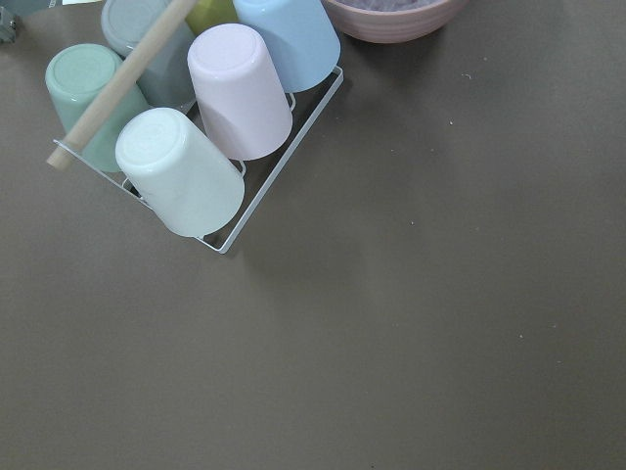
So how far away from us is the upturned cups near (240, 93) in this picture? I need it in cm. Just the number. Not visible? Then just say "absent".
32.2
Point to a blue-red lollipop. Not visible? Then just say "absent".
absent
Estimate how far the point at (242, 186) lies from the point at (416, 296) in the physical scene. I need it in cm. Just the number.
18.7
